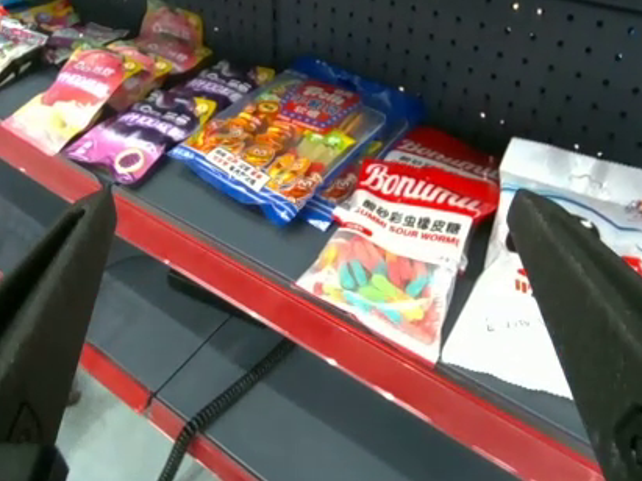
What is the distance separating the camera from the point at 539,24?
1.605 ft

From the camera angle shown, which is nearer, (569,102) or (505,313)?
(505,313)

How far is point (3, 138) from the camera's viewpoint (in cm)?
59.5

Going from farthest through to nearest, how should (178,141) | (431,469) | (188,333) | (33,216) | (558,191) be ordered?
(33,216) > (188,333) > (431,469) > (178,141) > (558,191)

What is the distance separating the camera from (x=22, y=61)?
664mm

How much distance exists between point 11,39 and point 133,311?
47.3 cm

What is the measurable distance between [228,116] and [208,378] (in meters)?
0.458

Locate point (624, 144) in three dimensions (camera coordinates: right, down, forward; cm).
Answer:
(29.0, -9.3, 52.4)

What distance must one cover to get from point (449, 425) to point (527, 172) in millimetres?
225

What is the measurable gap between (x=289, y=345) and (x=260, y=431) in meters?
0.147

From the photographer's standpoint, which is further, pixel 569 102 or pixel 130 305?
pixel 130 305

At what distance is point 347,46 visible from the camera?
611 mm

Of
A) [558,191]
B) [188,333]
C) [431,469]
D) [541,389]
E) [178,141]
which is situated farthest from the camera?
[188,333]

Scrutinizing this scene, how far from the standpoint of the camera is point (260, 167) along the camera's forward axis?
1.608 ft

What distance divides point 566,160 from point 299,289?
0.256 meters

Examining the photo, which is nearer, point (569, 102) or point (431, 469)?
point (569, 102)

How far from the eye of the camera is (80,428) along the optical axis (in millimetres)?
863

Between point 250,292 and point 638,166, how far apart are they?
39.3 cm

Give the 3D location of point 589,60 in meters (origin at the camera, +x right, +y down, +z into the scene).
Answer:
(0.243, -0.164, 0.489)

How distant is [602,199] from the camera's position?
0.461 meters

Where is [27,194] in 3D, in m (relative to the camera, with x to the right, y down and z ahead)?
(-0.642, -0.101, 1.078)

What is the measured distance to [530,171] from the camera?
0.468 meters

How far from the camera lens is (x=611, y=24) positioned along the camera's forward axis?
1.517ft
